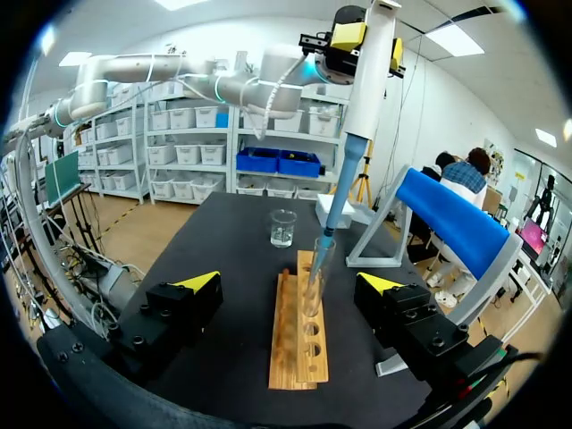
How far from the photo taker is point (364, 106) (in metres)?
0.108

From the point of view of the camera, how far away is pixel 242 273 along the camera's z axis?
38.8 cm

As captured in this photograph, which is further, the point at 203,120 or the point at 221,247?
the point at 203,120

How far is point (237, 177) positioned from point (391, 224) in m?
2.075

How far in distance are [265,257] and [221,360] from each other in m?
0.271

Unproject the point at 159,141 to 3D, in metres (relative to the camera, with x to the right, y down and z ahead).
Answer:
(-1.890, -0.984, 2.132)

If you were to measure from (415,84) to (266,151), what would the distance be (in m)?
2.406

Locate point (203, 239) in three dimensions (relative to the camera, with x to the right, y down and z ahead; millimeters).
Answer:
(-235, 83, 471)

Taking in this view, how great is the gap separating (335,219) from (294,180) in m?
2.200

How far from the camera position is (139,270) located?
1.106 meters

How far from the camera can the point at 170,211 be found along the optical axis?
1.970 metres

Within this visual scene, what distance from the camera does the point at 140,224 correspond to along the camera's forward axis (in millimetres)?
1639

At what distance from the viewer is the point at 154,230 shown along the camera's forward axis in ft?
5.276

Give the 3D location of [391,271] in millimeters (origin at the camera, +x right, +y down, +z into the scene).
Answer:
(270, 163, 428)

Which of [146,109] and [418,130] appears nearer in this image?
[146,109]

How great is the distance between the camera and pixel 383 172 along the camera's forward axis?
241.1 centimetres

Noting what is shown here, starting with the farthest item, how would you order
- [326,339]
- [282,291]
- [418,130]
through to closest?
1. [418,130]
2. [282,291]
3. [326,339]

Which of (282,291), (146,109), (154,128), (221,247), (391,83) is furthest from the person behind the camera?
(391,83)

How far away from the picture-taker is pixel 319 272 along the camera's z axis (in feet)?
0.609

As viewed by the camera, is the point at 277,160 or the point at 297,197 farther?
the point at 297,197

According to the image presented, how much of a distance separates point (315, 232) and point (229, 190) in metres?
1.660

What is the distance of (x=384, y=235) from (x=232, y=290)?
51.0cm

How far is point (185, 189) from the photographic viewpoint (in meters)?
1.958
